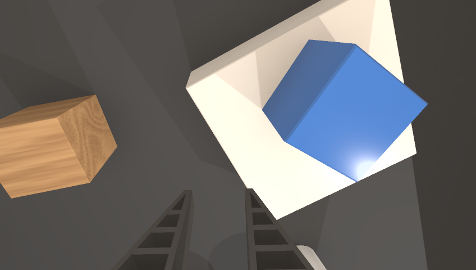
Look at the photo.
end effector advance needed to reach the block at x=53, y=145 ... 6.3 centimetres
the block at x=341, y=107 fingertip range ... 7.8 centimetres
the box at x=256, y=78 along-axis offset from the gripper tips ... 8.2 centimetres
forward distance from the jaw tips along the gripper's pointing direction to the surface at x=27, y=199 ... 9.9 centimetres
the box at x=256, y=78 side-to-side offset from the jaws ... right by 2.4 centimetres
